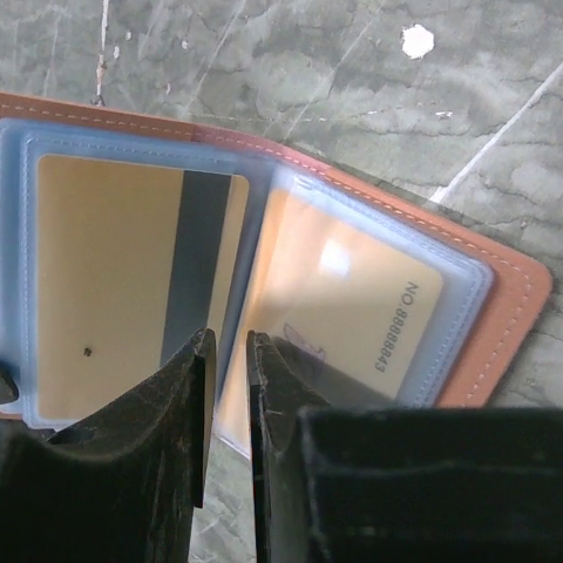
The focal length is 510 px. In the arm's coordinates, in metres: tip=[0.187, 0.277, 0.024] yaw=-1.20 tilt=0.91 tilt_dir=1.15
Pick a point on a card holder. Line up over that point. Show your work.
Card holder: at (330, 243)
Spot straight below the gripper: (267, 328)
Error right in the image ~ 0.026 m
Error up in the image ~ 0.032 m
Image right, in the arm's axes = (cos(yaw), sin(yaw)) = (cos(-1.20), sin(-1.20)) = (0.362, -0.932)
Image up, in the arm's axes = (-sin(yaw), cos(yaw)) = (0.932, 0.362)
Move = error right * image right + error up * image up = 0.026 * (0.362, -0.932) + 0.032 * (0.932, 0.362) = (0.039, -0.013) m
New position = tip + move = (0.187, 0.277) + (0.039, -0.013) = (0.226, 0.264) m
Length of the move = sqrt(0.039**2 + (-0.013)**2) = 0.041 m
Already lined up (within 0.02 m)? 0.041 >= 0.02, so no
